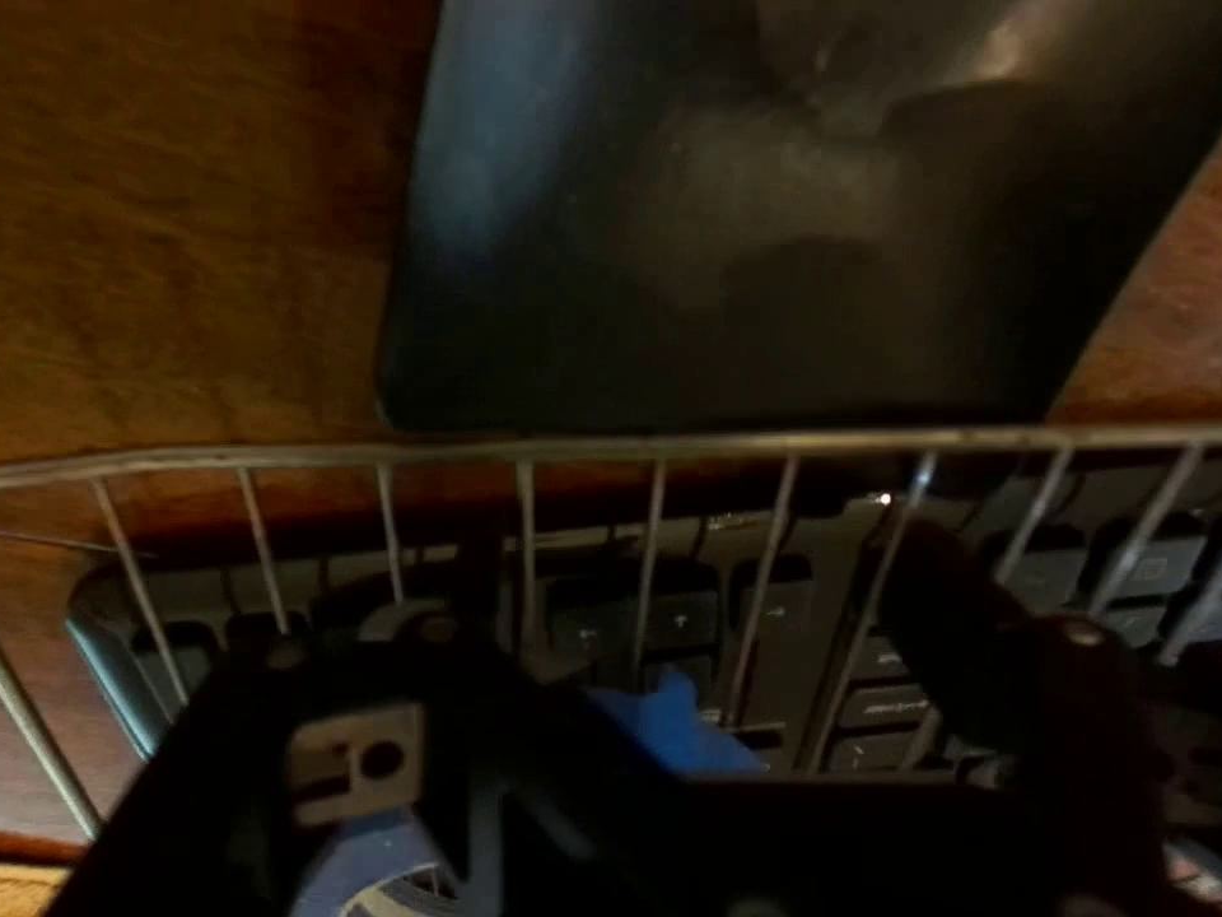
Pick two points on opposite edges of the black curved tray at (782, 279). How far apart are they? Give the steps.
Real size: about 9.3 cm
Edges: (406, 217), (1166, 217)
Size in the image = 1166 - 406 = 760 px
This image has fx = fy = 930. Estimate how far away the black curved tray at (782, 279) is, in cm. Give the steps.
Depth = focal length * real size / size in the image = 930 * 9.3 / 760 = 11.4 cm
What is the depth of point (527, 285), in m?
0.113
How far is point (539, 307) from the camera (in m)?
0.115
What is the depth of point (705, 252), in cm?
11.4
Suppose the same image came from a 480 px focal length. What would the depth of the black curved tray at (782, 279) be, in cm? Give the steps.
Depth = focal length * real size / size in the image = 480 * 9.3 / 760 = 5.9 cm
